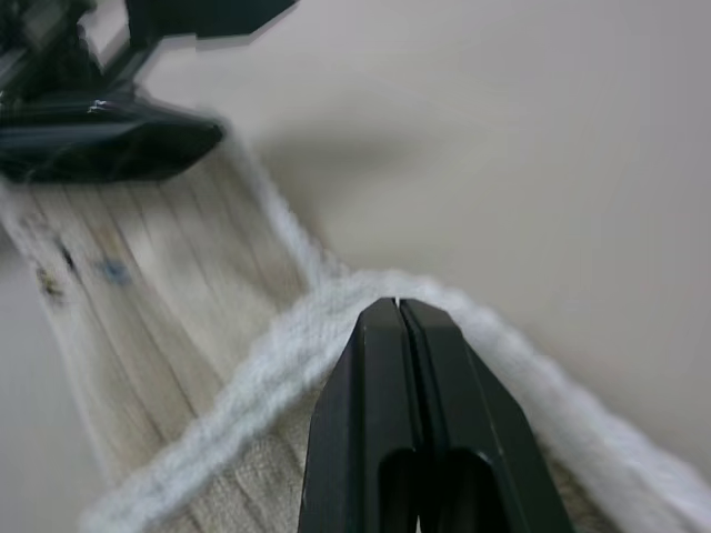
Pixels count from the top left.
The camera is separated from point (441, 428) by 6.1 centimetres.
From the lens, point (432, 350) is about 7.1 centimetres away.
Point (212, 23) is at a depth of 17.2 centimetres.
